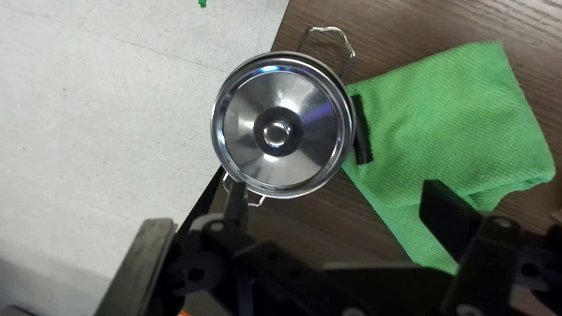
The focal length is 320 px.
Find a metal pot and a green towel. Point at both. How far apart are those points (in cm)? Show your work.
Metal pot: pixel (283, 116), depth ≈ 21.8 cm
Green towel: pixel (455, 134), depth ≈ 21.5 cm
Difference across the image ≈ 11.5 cm
Depth difference = 21.8 - 21.5 = 0.3 cm
Distance = sqrt(difference across the image^2 + depth difference^2) = sqrt(11.5^2 + 0.3^2) = 11.5 cm
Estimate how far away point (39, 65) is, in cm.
112.8
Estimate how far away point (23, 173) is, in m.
1.268
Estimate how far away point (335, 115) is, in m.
0.213
